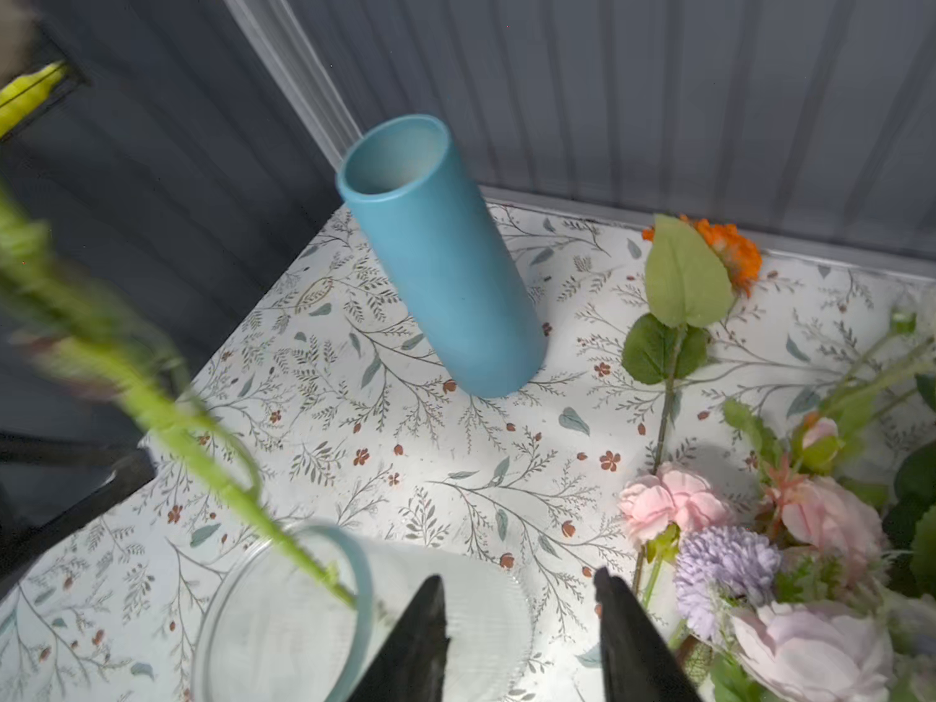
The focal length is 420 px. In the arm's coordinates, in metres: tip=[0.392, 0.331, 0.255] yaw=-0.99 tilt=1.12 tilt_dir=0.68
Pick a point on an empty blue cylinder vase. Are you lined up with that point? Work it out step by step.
Empty blue cylinder vase: pixel (442, 257)
Spot straight below the gripper: (591, 660)
Error right in the picture ≈ -0.059 m
Error up in the picture ≈ 0.186 m
Picture right, in the arm's axes = (cos(yaw), sin(yaw)) = (cos(-0.99), sin(-0.99)) = (0.549, -0.836)
Picture up, in the arm's axes = (-sin(yaw), cos(yaw)) = (0.836, 0.549)
Move = error right × picture right + error up × picture up = -0.059 × (0.549, -0.836) + 0.186 × (0.836, 0.549) = (0.123, 0.151) m
New position = tip + move = (0.392, 0.331) + (0.123, 0.151) = (0.515, 0.482) m
Length of the move = √(0.123² + 0.151²) = 0.195 m
Lined up (within 0.02 m)? 0.195 ≥ 0.02, so no
